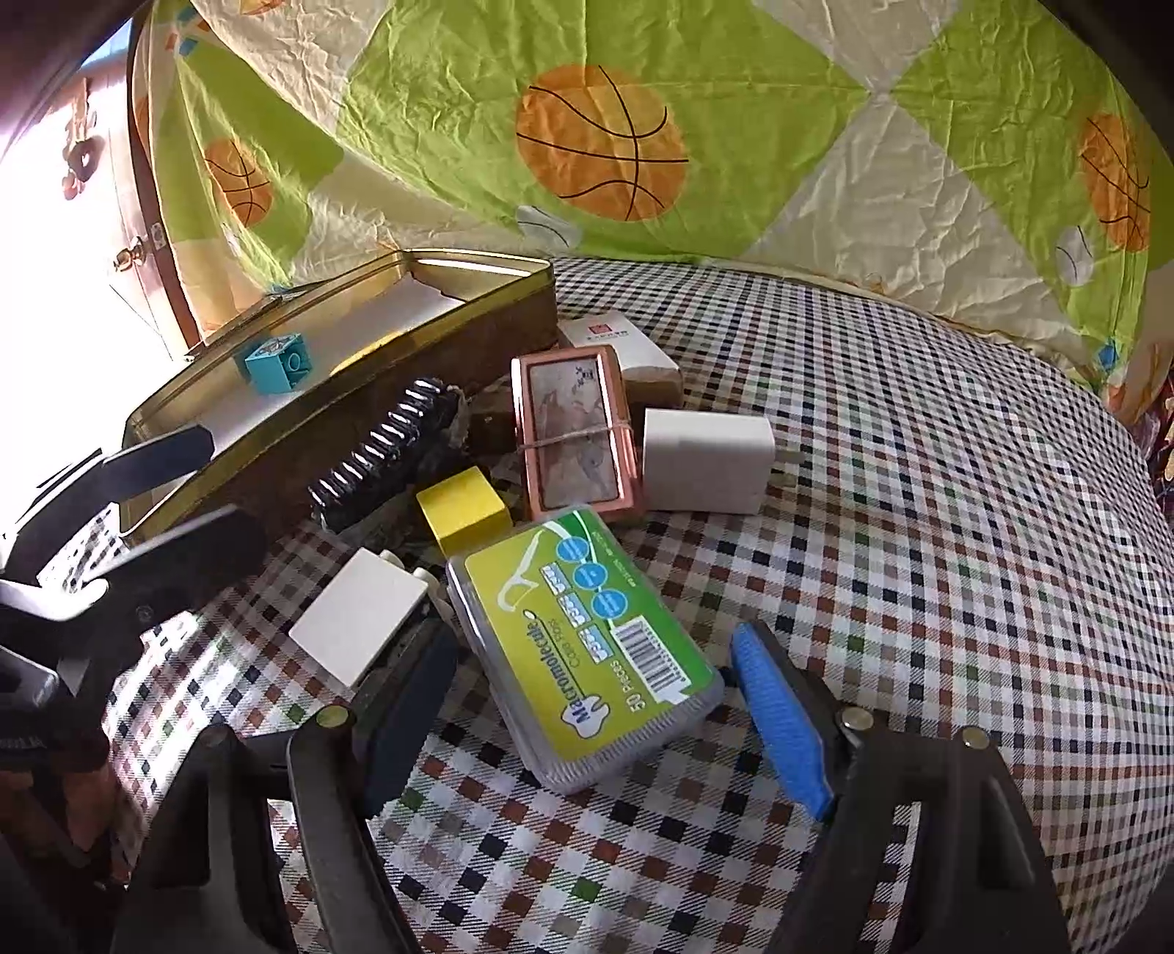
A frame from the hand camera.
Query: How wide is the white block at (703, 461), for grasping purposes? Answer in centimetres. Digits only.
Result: 4.7
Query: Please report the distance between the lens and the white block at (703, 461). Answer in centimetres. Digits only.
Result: 15.2
